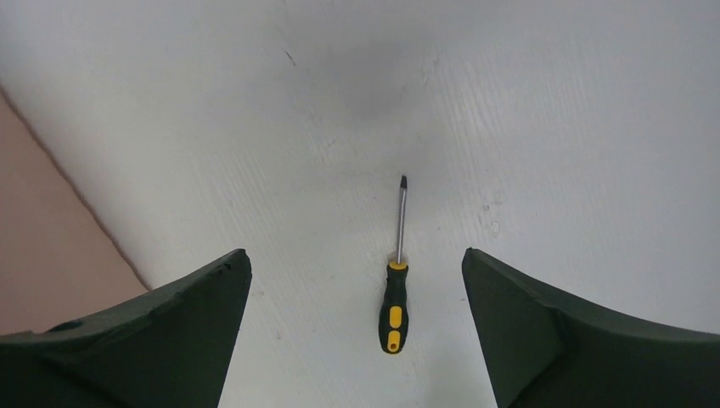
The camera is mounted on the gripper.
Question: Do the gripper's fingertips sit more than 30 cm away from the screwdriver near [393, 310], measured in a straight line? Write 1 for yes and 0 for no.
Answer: 0

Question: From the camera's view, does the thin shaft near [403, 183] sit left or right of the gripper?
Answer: right

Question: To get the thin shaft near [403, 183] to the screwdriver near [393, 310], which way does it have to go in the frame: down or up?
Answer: down

